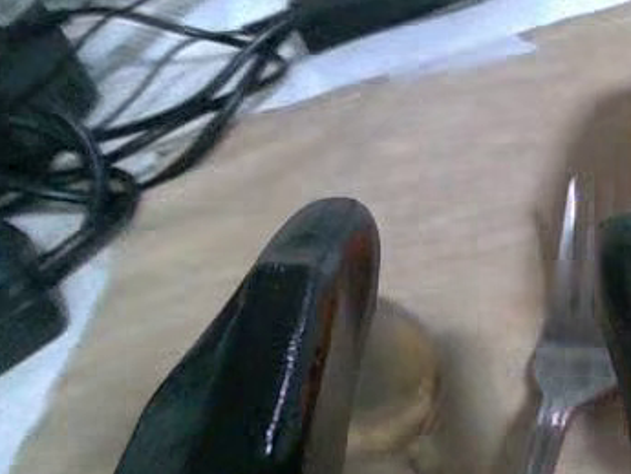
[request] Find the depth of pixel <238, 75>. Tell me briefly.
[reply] The distance from the camera to pixel <238, 75> is 37.1 centimeters.
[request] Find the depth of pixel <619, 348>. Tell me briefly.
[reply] The distance from the camera to pixel <619, 348> is 9.3 centimeters.
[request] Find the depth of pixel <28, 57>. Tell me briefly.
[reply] The distance from the camera to pixel <28, 57> is 43.1 centimeters.
